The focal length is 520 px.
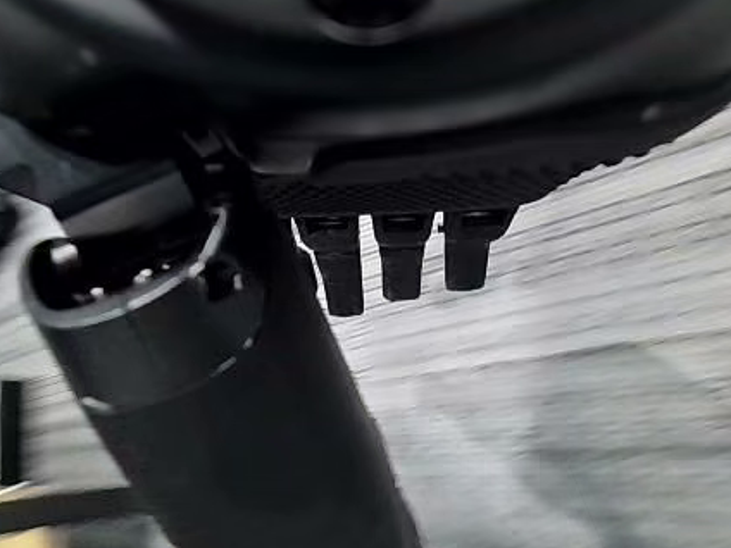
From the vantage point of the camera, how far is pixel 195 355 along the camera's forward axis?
6.4 cm

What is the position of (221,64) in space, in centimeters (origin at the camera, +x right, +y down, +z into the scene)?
(-1.3, -1.9, 4.9)

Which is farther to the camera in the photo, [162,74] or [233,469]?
[233,469]

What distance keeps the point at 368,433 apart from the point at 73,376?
46mm

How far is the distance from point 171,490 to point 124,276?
3.1cm

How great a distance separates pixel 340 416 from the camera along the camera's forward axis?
0.263 ft

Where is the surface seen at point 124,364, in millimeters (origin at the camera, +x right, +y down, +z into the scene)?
(-30, 11, 61)

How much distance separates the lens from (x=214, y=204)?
66 mm

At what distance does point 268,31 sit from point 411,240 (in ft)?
0.25

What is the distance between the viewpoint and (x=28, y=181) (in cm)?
6.3

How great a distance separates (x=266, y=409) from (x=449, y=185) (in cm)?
3.9

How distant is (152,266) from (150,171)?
0.045ft

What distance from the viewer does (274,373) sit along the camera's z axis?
7.1 cm

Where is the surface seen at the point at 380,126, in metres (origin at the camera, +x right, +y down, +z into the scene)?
(0.001, -0.015, 0.056)

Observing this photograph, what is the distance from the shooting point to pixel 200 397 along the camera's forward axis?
0.215 feet

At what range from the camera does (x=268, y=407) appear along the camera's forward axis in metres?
0.07

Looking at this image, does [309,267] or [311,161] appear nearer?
[311,161]

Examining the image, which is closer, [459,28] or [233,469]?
[459,28]

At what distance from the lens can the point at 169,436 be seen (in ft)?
0.22

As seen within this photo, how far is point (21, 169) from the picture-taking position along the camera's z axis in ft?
0.20
